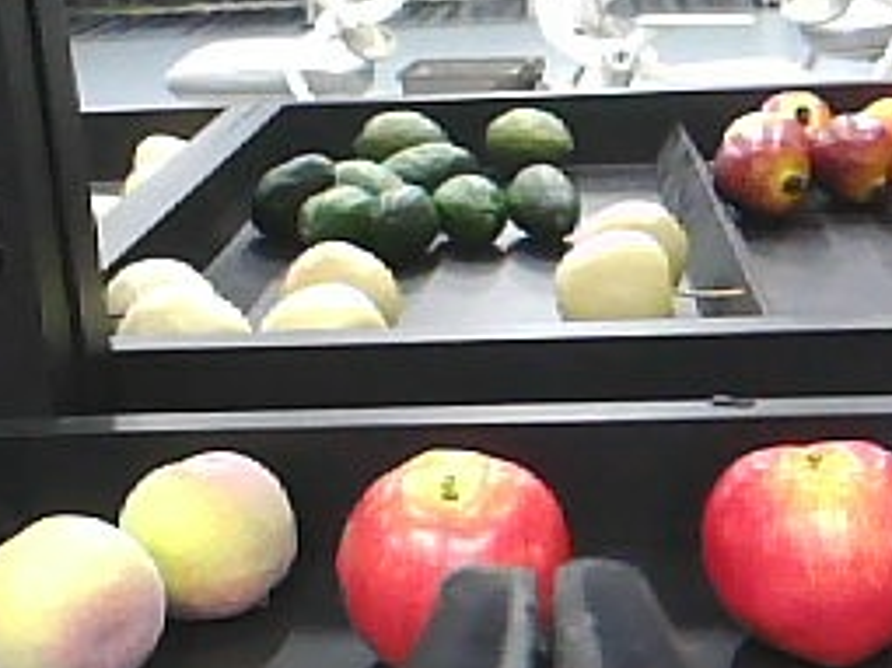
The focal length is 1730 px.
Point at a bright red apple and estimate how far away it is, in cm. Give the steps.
Position in the image: (851, 155)
Endpoints: (851, 113), (851, 201)
Size in pixels = 201 - 113 = 88 px
Actual size ≈ 7.4 cm
Distance from the camera = focal length * actual size / size in pixels = 1730 * 7.4 / 88 = 145.5 cm
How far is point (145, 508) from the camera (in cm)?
77.8
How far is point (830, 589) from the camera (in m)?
0.693
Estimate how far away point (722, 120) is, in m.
1.596
